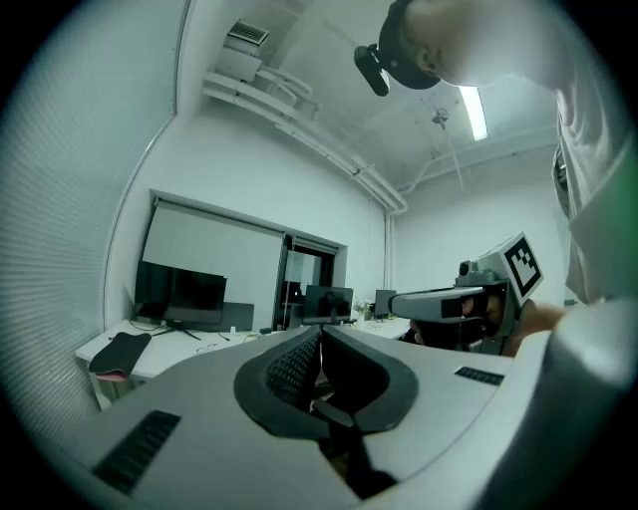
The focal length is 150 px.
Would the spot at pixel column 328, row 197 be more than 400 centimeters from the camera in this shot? No
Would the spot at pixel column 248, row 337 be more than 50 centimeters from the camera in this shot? Yes
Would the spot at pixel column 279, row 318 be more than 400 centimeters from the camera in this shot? No
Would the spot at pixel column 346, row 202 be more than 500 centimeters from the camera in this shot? No
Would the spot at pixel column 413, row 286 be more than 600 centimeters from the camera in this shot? No
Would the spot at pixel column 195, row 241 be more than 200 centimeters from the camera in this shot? No
